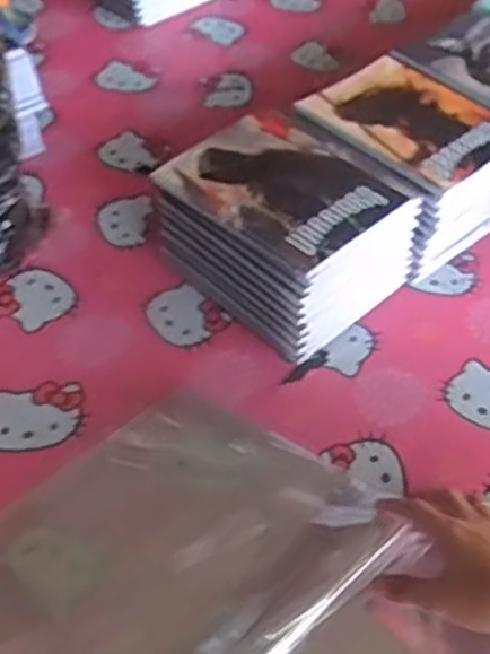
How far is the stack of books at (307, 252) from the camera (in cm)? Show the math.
Edges: (190, 148), (384, 301)
Actual span ~ 24.3 cm
Span in pixels = sqrt((384 - 190)**2 + (301 - 148)**2) = 247 px
Focal length ~ 800 px
Distance from the camera = focal length * actual span / span in pixels = 800 * 24.3 / 247 = 78.7 cm
